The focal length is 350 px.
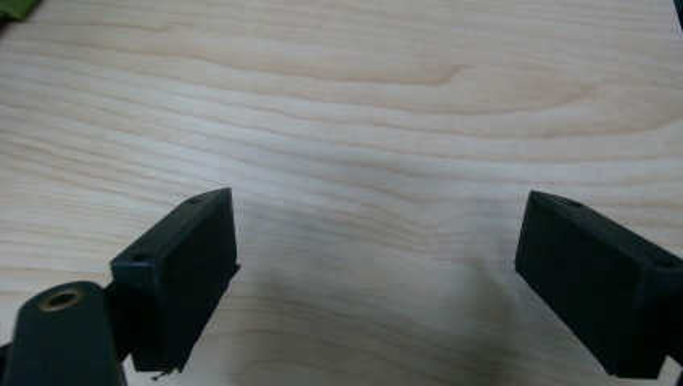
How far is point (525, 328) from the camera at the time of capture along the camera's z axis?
102 mm

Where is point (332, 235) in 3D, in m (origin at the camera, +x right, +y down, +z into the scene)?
(-0.003, 0.014, 0.116)

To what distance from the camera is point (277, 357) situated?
0.330 ft

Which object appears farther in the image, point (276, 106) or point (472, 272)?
point (276, 106)

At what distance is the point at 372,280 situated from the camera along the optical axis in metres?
0.110

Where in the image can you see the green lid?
(16, 5)

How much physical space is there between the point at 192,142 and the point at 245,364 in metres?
0.082

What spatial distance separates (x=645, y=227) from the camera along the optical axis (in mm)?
115

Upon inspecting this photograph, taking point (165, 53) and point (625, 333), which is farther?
point (165, 53)

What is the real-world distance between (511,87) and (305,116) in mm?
84

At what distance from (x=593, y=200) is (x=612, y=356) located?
71 millimetres

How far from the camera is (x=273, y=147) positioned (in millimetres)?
132

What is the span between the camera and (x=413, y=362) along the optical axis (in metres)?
0.099

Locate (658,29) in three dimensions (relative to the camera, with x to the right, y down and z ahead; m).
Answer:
(0.139, -0.072, 0.153)

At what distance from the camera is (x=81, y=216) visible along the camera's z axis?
12.2 cm

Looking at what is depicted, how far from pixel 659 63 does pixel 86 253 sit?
232 millimetres

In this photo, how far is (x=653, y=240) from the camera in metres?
0.113

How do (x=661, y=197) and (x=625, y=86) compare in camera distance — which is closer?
(x=661, y=197)
